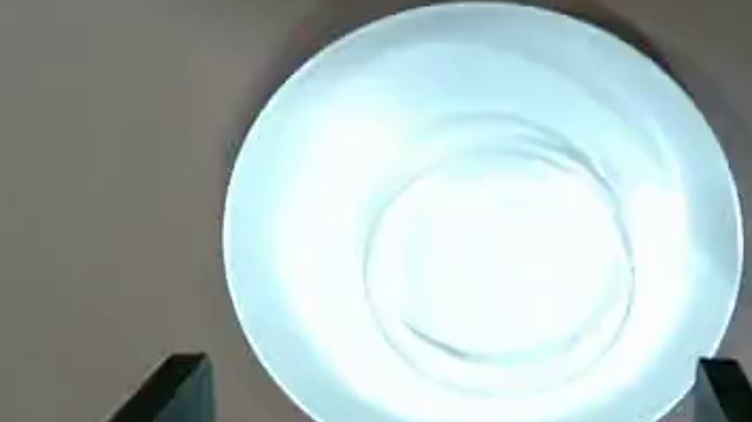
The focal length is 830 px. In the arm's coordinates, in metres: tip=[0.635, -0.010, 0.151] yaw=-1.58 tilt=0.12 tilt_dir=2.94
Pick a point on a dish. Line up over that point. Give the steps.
Dish: at (482, 241)
Going straight down, the gripper lands at: (494, 151)
Gap right in the image ≈ -0.005 m
Gap up in the image ≈ -0.034 m
Image right, in the arm's axes = (cos(yaw), sin(yaw)) = (cos(-1.58), sin(-1.58)) = (-0.009, -1.000)
Image up, in the arm's axes = (-sin(yaw), cos(yaw)) = (1.000, -0.009)
Move = gap right × image right + gap up × image up = -0.005 × (-0.009, -1.000) + (-0.034) × (1.000, -0.009) = (-0.034, 0.005) m
Target = tip + move = (0.635, -0.010) + (-0.034, 0.005) = (0.601, -0.005) m
Distance to move = √((-0.034)² + 0.005²) = 0.034 m
Lined up before moving (within 0.02 m)? 0.034 ≥ 0.02, so no
